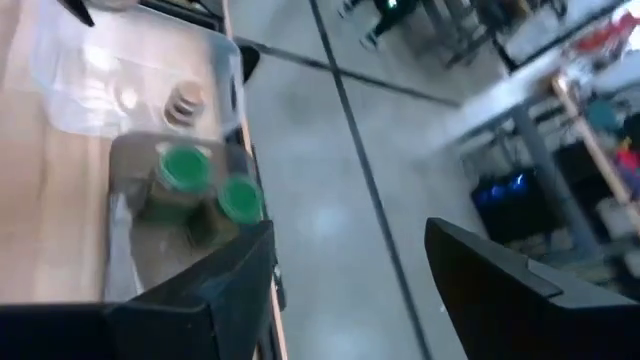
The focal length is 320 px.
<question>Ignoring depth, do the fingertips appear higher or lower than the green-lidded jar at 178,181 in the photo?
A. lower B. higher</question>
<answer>A</answer>
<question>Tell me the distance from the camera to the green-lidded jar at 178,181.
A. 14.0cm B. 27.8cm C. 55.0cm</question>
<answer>B</answer>
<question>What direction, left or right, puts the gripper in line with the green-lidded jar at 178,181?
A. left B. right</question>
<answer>A</answer>
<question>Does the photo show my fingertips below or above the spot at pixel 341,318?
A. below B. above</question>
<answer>B</answer>
